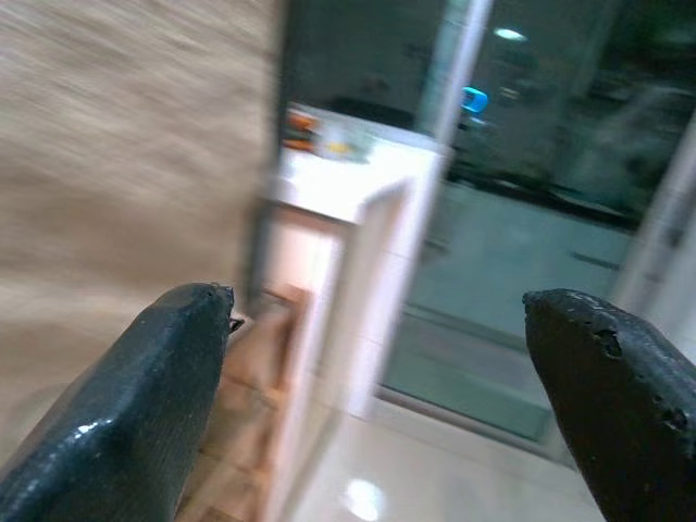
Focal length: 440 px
<question>Could you estimate how far the spot at pixel (2, 122) is from the camera, in centimeters?</question>
<answer>approximately 19.3 centimetres</answer>
<question>From the spot at pixel (223, 269), how far is the white cabinet at (348, 219), in centimeters?</question>
<answer>approximately 24.9 centimetres</answer>
<question>I want to know how far the spot at pixel (64, 106) is from the camera. (Unit: centimeters)</question>
<answer>approximately 21.7 centimetres</answer>
<question>How far from the camera would you say the white cabinet at (348, 219) is, in centimeters?</question>
<answer>approximately 63.0 centimetres</answer>
<question>Find the distance between the spot at pixel (169, 77) and the camera. (Unit: centimeters)</question>
<answer>approximately 27.7 centimetres</answer>
<question>Checking: how far is the spot at pixel (637, 479) from my camera right now, in centimeters?</question>
<answer>approximately 6.6 centimetres</answer>
<question>In this picture, how far from the camera is the spot at pixel (220, 132), in centimeters?</question>
<answer>approximately 34.9 centimetres</answer>
<question>Can you tell how far the spot at pixel (223, 269) is from the camera, in centimeters?</question>
<answer>approximately 42.2 centimetres</answer>
